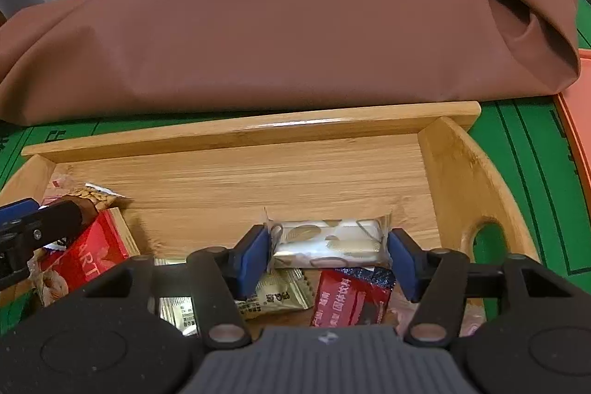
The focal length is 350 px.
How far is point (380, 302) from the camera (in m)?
0.145
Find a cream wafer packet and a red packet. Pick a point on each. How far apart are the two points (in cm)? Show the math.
Cream wafer packet: at (331, 242), depth ≈ 14.3 cm
Red packet: at (354, 300), depth ≈ 14.4 cm
Difference across the image ≈ 3.0 cm
Depth difference = 14.4 - 14.3 = 0.1 cm
Straight-line distance = √(difference across the image² + depth difference²) = √(3.0² + 0.1²) = 3.0 cm
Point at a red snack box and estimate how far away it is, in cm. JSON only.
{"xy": [87, 254], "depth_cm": 14.3}
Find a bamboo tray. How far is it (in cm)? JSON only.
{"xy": [287, 171], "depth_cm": 20.9}
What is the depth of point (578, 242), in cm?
17.0
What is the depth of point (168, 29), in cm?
24.5
